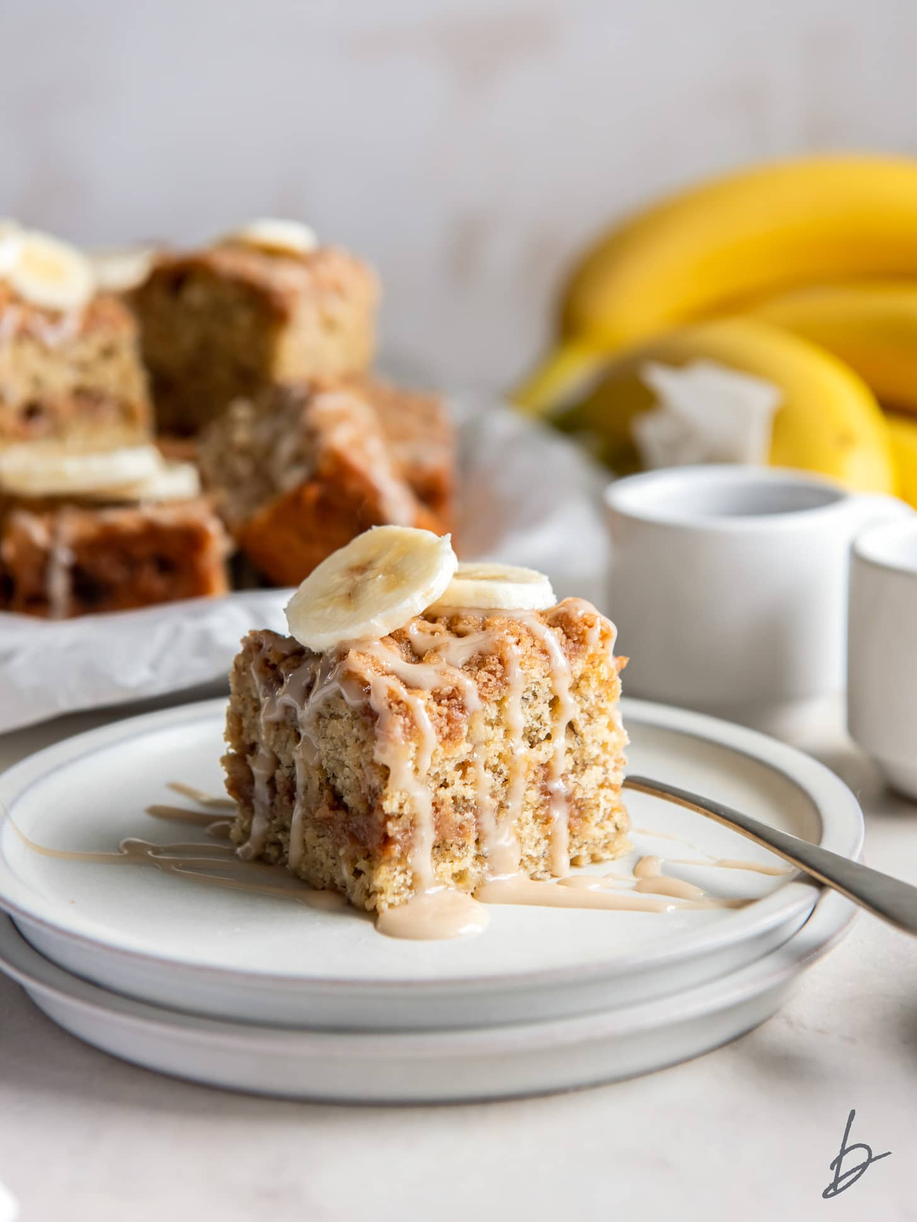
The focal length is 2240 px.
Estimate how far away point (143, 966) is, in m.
0.381
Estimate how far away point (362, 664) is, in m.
0.420
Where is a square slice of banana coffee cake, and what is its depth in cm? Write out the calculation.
Position in the image: (428, 727)
Edge pixels: (227, 727), (623, 731)
Span in the image = √((623 − 227)² + (731 − 727)²) = 396 px
Physical span ≈ 7.7 cm
Depth = focal length × physical span ÷ span in the image = 2240 × 7.7 ÷ 396 = 43.6 cm
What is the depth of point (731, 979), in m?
0.389
